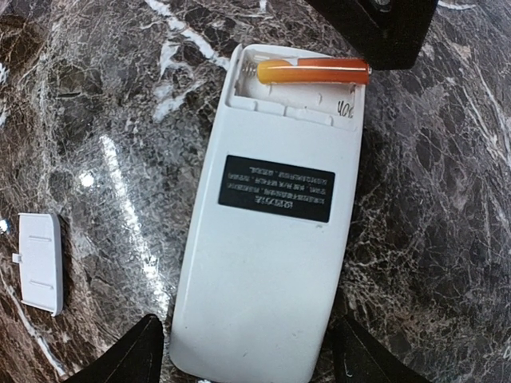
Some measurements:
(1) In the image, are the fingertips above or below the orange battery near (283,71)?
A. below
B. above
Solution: A
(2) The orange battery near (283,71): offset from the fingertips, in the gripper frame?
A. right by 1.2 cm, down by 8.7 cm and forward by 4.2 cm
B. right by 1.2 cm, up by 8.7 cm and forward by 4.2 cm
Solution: B
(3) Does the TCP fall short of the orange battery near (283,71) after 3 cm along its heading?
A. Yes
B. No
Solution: A
